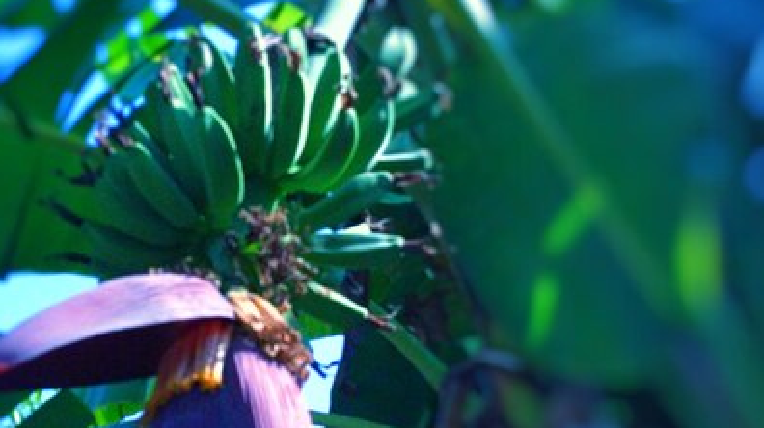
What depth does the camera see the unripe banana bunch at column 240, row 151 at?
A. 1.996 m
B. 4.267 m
A.
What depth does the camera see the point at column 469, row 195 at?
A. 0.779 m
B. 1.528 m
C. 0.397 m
B.
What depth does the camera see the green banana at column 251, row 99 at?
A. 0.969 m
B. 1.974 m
B.
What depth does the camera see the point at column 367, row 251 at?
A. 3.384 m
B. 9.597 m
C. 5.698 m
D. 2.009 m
D.
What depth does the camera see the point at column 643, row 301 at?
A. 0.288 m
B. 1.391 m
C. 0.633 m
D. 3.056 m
B.
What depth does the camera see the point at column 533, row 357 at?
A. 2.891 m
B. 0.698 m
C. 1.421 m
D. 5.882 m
C.
